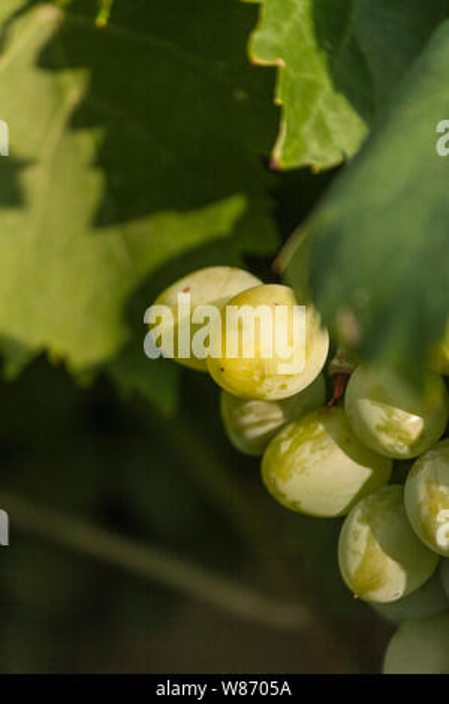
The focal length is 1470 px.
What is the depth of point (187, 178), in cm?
28.9
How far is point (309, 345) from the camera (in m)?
0.220
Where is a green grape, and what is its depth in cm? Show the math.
Pixel: (322, 465)
Endpoints: (262, 462), (389, 471)
Apparent size = √((389 - 262)² + (471 - 462)²) = 127 px
Physical size ≈ 2.0 cm
Depth = focal length · physical size / apparent size = 1470 · 2.0 / 127 = 23.1 cm
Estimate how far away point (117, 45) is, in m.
0.282
